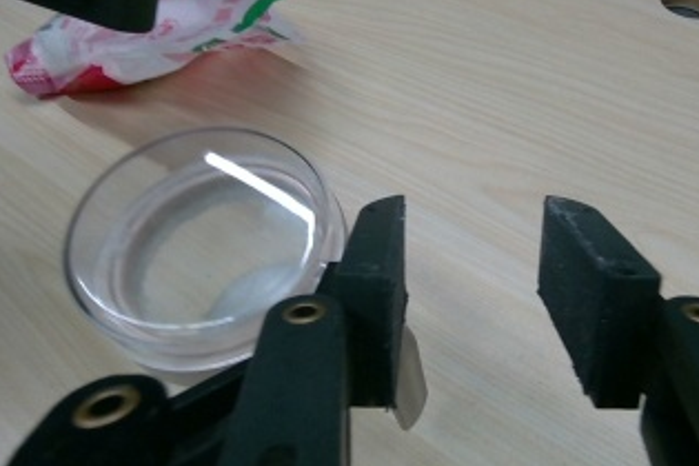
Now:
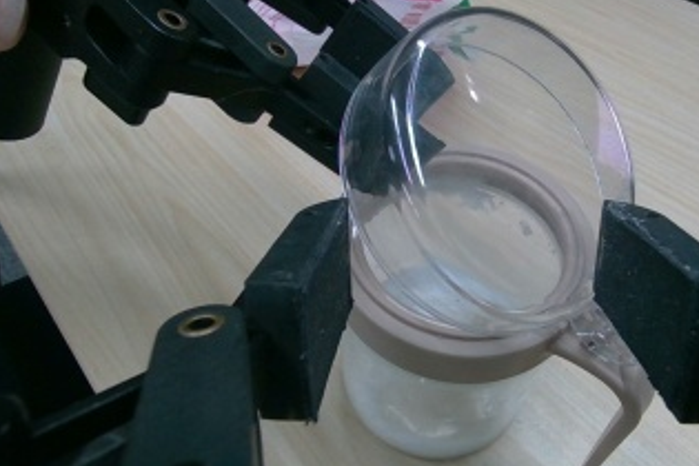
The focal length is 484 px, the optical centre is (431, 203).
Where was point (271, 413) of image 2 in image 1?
on the gripper
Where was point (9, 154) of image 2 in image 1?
out of view
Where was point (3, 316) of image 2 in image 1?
out of view
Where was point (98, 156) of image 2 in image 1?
out of view
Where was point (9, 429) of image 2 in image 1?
on the gripper
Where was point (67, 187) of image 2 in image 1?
out of view
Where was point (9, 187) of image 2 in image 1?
out of view
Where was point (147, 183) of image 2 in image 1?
out of view
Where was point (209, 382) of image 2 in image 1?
on the gripper
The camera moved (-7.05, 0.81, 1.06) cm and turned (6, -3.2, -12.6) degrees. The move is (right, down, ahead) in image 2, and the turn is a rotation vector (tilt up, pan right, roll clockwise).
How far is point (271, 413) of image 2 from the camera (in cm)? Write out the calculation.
Same point in image 1: it moves with the camera, so can't triangulate
Depth by eye ~ 7.0 cm
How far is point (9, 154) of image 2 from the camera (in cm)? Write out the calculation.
Same point in image 1: out of view, so can't triangulate
Depth by eye ~ 27.5 cm
